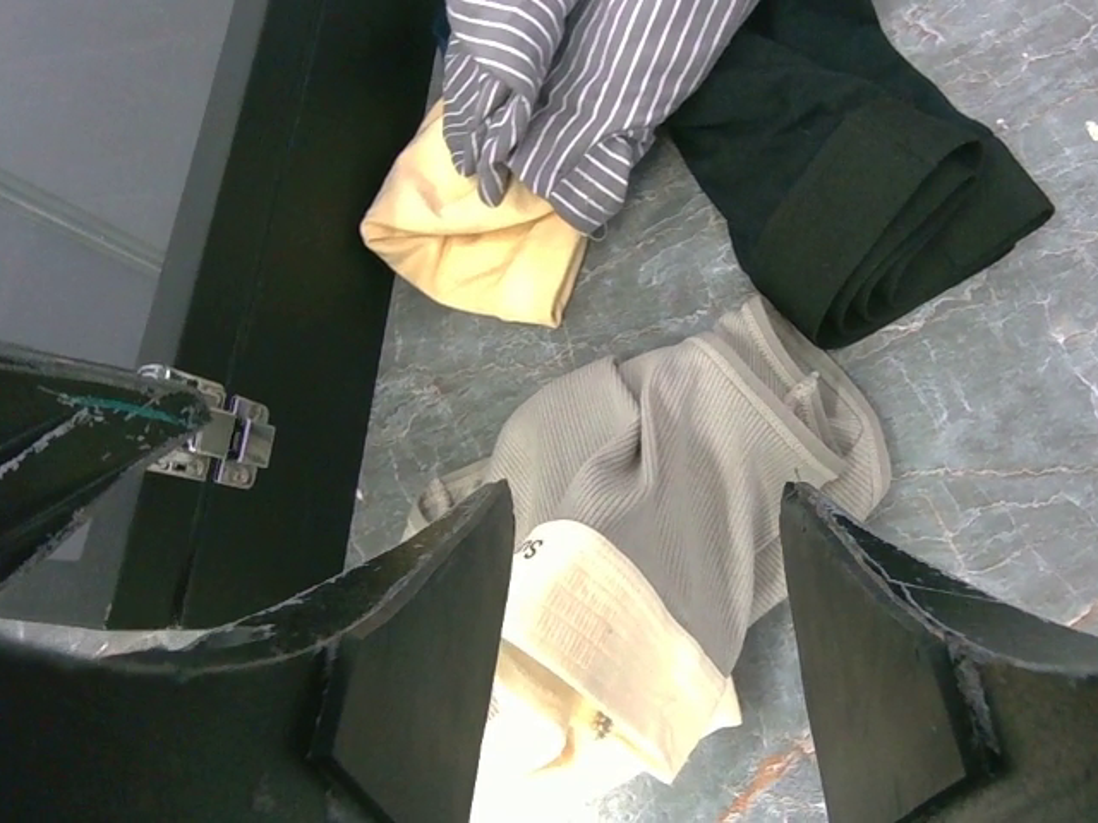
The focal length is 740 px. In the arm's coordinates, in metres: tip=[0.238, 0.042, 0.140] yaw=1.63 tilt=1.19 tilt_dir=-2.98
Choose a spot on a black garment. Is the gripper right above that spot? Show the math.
Black garment: pixel (877, 198)
Going straight down, the gripper lands at: (721, 546)
Gap right in the image ≈ 0.056 m
Gap up in the image ≈ 0.113 m
Image right, in the arm's axes = (cos(yaw), sin(yaw)) = (cos(1.63), sin(1.63)) = (-0.059, 0.998)
Image up, in the arm's axes = (-sin(yaw), cos(yaw)) = (-0.998, -0.059)
Move = gap right × image right + gap up × image up = 0.056 × (-0.059, 0.998) + 0.113 × (-0.998, -0.059) = (-0.116, 0.049) m
New position = tip + move = (0.238, 0.042) + (-0.116, 0.049) = (0.122, 0.091) m
Distance to move = √((-0.116)² + 0.049²) = 0.126 m
Lined up (within 0.02 m)? 0.126 ≥ 0.02, so no
